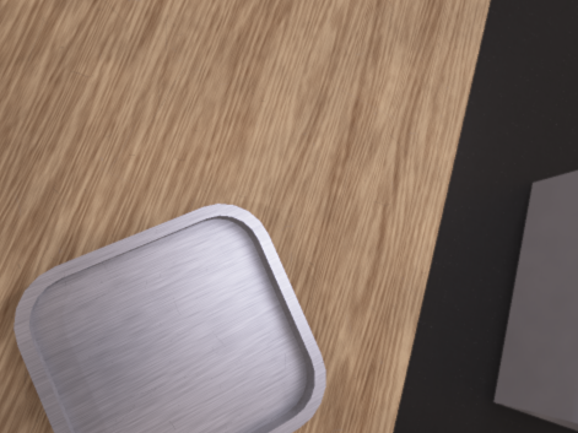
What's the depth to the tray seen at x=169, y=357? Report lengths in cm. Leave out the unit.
27.4

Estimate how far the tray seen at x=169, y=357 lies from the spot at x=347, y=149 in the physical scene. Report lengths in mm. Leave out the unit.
179

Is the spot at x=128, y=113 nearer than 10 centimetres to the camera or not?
no

